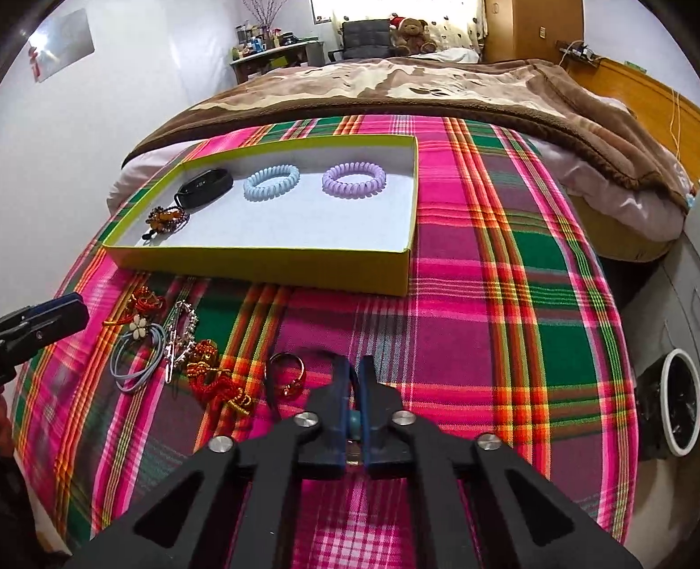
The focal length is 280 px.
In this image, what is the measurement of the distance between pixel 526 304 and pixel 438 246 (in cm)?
6.7

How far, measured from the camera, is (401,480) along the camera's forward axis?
0.091 metres

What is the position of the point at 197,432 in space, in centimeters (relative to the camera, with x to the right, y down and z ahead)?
(-7.9, 7.5, 11.1)

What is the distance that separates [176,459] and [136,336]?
8.7 centimetres

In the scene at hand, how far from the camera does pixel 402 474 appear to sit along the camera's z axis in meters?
0.063

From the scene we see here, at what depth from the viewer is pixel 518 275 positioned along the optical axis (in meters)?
0.147

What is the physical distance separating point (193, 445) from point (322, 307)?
10.4cm

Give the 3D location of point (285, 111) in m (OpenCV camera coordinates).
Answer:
(-0.134, -0.362, 0.483)

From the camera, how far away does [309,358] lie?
13.3 cm

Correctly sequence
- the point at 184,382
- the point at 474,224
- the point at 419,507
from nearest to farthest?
the point at 419,507
the point at 184,382
the point at 474,224

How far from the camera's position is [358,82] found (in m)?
0.806

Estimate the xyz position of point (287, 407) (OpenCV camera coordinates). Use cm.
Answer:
(-2.9, 5.7, 11.7)

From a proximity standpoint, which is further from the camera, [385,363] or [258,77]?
[258,77]

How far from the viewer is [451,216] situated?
0.609 ft

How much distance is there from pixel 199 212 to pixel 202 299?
11.6cm

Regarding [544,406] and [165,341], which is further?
[165,341]

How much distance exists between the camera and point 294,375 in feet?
0.418

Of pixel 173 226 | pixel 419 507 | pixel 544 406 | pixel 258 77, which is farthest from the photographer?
pixel 258 77

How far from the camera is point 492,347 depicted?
12.3 cm

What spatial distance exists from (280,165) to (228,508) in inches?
10.88

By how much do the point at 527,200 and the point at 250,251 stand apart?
217 mm

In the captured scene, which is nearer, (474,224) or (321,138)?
(474,224)

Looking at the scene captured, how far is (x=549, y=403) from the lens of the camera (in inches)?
3.88
